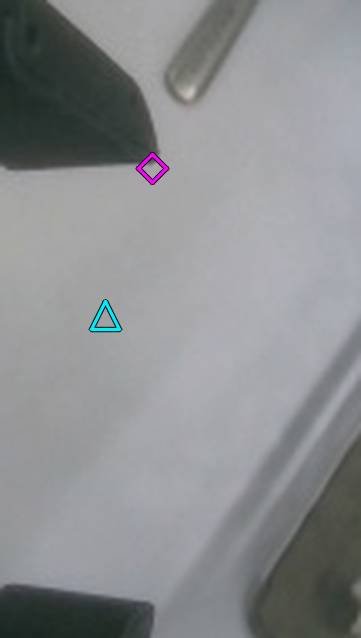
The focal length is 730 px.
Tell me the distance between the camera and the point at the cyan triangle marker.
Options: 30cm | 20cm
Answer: 20cm
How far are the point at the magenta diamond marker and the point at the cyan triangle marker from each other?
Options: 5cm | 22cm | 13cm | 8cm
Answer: 5cm
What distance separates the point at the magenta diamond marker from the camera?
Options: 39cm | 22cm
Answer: 22cm
